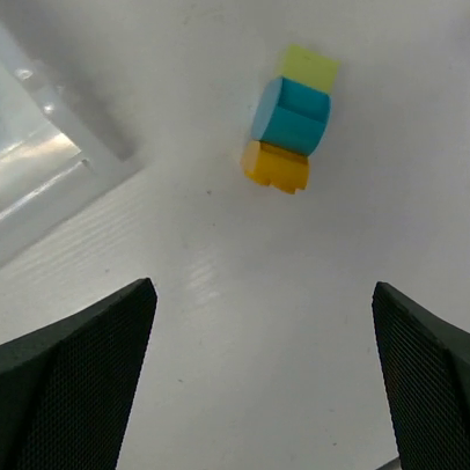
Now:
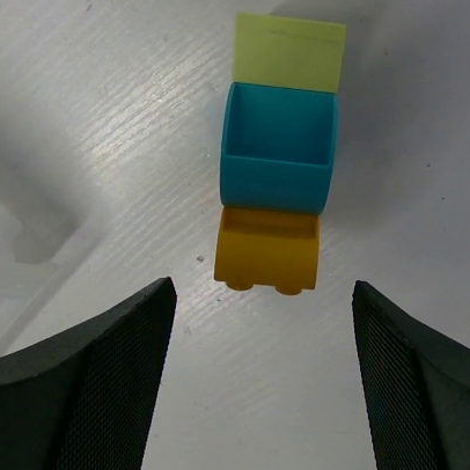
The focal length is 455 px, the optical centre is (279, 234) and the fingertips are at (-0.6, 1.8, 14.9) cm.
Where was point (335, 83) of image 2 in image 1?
[330, 89]
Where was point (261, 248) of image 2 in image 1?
[278, 163]
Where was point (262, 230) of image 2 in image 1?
[280, 155]
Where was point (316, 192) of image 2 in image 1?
[312, 140]
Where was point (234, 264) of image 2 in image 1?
[263, 169]
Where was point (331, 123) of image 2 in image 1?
[327, 107]
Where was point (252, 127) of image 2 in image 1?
[288, 100]
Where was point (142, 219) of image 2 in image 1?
[178, 158]
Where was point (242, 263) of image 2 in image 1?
[268, 169]
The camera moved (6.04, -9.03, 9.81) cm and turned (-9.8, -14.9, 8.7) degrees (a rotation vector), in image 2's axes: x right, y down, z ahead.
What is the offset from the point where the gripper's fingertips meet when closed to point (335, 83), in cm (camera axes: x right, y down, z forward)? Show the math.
Match in image 1: (330, 89)
Lens distortion: small
Without the rotation = (330, 89) rotated by (9.8, 14.9, -8.7) degrees = (432, -32)
Disparity in y = -32 - 83 = -115 px
Pixels from centre = -32 - 234 = -266 px
Depth = (focal length × move down - pixels from centre × move ahead) / disparity = (455 × (-9.03) - (-266) × 9.81) / (-115) = (-4108.65 - (-2609.46)) / (-115) = -1499.19 / (-115) = 13.0 cm
Right of the camera = (x - centre x) × depth / focal length = (335 - 279) × 13.0 / 455 = 1.6 cm
Down from the camera = (y - centre y) × depth / focal length = (83 - 234) × 13.0 / 455 = -4.3 cm
From the fingertips = (right, down, depth) - fingertips = (1.6, -4.3, 13.0) - (-0.6, 1.8, 14.9) = (2.2, -6.1, -1.9) cm
Would the fingertips close on that exact spot? no
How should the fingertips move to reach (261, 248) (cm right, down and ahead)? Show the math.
Match in image 1: (278, 163)
Lens distortion: small
Without the rotation = (278, 163) rotated by (9.8, 14.9, -8.7) degrees = (383, 68)
Disparity in y = 68 - 248 = -180 px
Pixels from centre = 68 - 234 = -166 px
Depth = (focal length × move down - pixels from centre × move ahead) / disparity = (455 × (-9.03) - (-166) × 9.81) / (-180) = (-4108.65 - (-1628.46)) / (-180) = -2480.19 / (-180) = 13.8 cm
Right of the camera = (x - centre x) × depth / focal length = (261 - 279) × 13.8 / 455 = -0.5 cm
Down from the camera = (y - centre y) × depth / focal length = (248 - 234) × 13.8 / 455 = 0.4 cm
From the fingertips = (right, down, depth) - fingertips = (-0.5, 0.4, 13.8) - (-0.6, 1.8, 14.9) = (0.1, -1.4, -1.1) cm
Would the fingertips close on that exact spot? maybe
